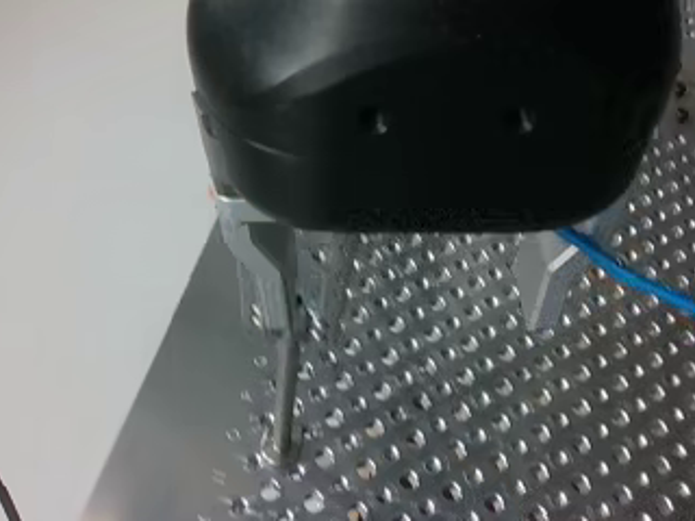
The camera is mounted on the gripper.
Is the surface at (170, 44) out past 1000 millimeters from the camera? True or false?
False
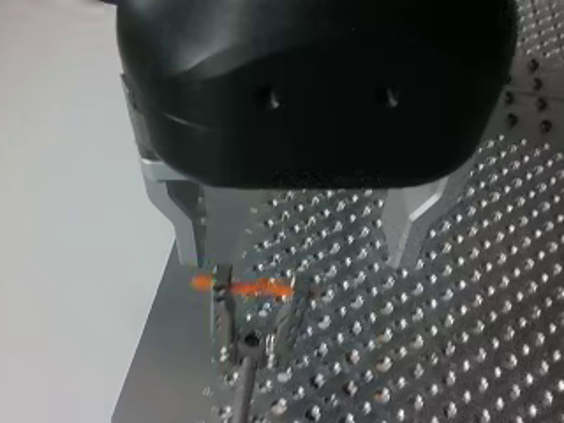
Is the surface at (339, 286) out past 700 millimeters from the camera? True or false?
False
